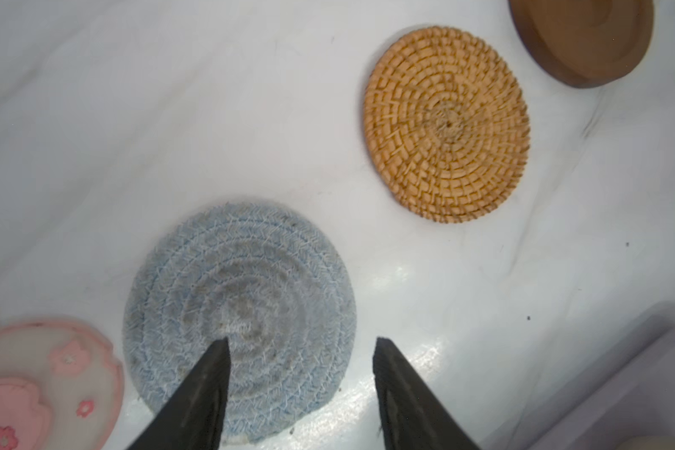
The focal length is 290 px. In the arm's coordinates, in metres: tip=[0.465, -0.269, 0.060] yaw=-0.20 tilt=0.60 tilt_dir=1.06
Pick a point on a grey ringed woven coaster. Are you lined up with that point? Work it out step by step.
Grey ringed woven coaster: pixel (240, 295)
Going straight down, the gripper lands at: (284, 314)
Error right in the image ≈ -0.022 m
Error up in the image ≈ 0.009 m
Image right, in the arm's axes = (cos(yaw), sin(yaw)) = (cos(-0.20), sin(-0.20)) = (0.980, -0.199)
Image up, in the arm's axes = (-sin(yaw), cos(yaw)) = (0.199, 0.980)
Move = error right × image right + error up × image up = -0.022 × (0.980, -0.199) + 0.009 × (0.199, 0.980) = (-0.020, 0.013) m
Goal = tip + move = (0.465, -0.269) + (-0.020, 0.013) = (0.445, -0.256) m
Length of the move = √((-0.020)² + 0.013²) = 0.024 m
Lined up (within 0.02 m)? 0.024 ≥ 0.02, so no
